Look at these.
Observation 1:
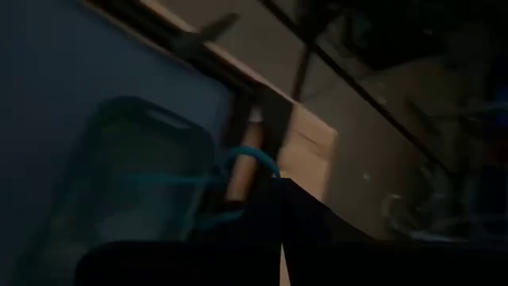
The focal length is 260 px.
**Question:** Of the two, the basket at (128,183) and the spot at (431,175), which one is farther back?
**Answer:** The spot at (431,175).

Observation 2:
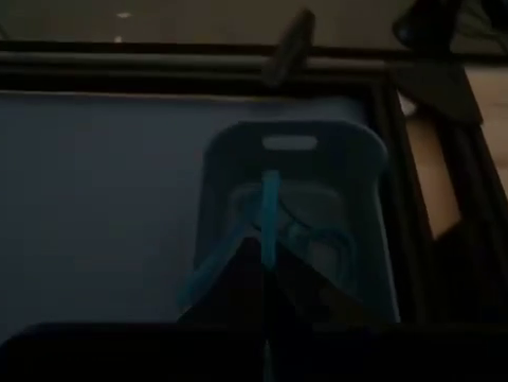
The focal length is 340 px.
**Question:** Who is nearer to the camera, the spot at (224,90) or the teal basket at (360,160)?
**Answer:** The teal basket at (360,160).

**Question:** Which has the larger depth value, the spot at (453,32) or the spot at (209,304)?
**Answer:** The spot at (453,32).

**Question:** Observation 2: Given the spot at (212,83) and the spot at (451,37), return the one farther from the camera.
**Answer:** The spot at (451,37).

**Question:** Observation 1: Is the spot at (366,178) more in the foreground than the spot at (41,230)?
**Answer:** Nope.

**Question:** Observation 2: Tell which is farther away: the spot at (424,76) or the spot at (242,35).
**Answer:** The spot at (242,35).

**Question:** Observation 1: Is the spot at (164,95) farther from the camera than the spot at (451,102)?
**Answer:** Nope.

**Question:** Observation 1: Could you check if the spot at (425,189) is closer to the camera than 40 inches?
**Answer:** Nope.

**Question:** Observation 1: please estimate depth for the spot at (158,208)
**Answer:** 9.7 inches.

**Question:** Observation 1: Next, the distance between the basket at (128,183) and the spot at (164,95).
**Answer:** 3.6 inches.

